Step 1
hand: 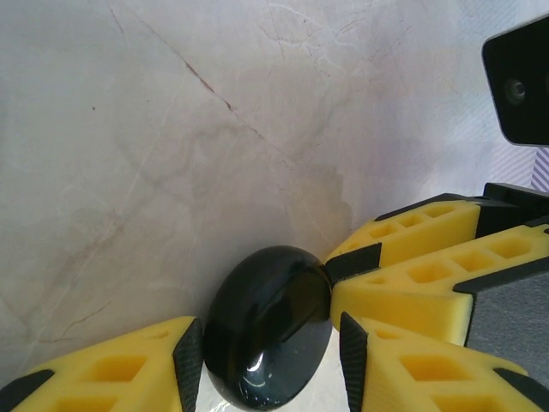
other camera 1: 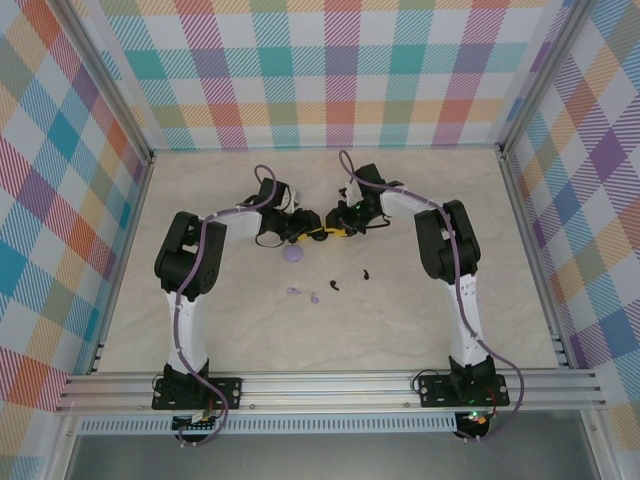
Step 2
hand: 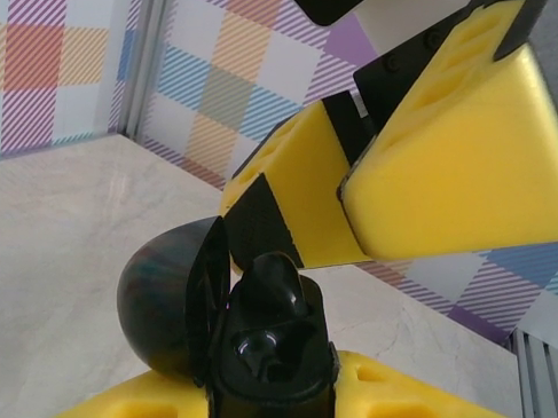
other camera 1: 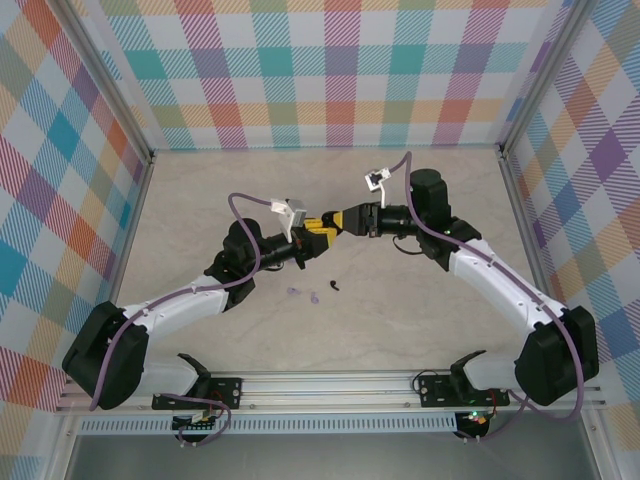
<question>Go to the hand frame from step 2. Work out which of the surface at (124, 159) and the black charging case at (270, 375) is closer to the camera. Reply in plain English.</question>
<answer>Comparing the surface at (124, 159) with the black charging case at (270, 375), the nearer to the camera is the black charging case at (270, 375).</answer>
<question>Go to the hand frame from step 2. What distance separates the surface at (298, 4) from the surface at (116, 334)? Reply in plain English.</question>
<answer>The distance separating the surface at (298, 4) and the surface at (116, 334) is roughly 35.1cm.</answer>
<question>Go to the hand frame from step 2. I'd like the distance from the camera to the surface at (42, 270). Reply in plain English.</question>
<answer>The camera depth at the surface at (42, 270) is 44.2cm.</answer>
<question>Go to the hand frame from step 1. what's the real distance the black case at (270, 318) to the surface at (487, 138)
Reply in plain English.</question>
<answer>The distance of the black case at (270, 318) from the surface at (487, 138) is about 29.2cm.</answer>
